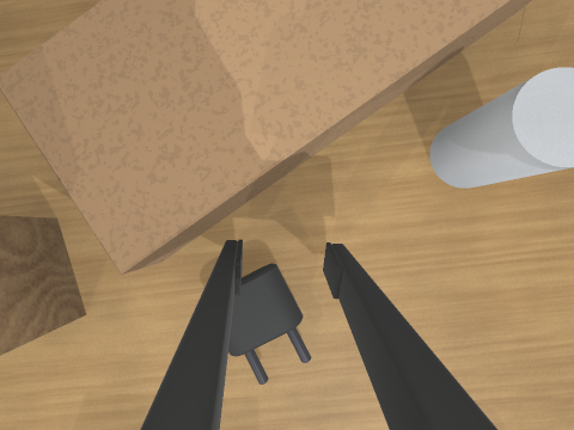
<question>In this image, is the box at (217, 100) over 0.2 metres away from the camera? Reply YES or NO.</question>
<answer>NO.</answer>
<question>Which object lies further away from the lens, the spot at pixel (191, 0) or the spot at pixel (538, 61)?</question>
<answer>The spot at pixel (538, 61) is the more distant one.</answer>
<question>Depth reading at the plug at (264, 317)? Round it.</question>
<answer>About 0.11 metres.</answer>
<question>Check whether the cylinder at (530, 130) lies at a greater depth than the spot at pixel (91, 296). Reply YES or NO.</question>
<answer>NO.</answer>
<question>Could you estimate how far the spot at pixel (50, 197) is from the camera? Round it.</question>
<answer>Approximately 0.12 metres.</answer>
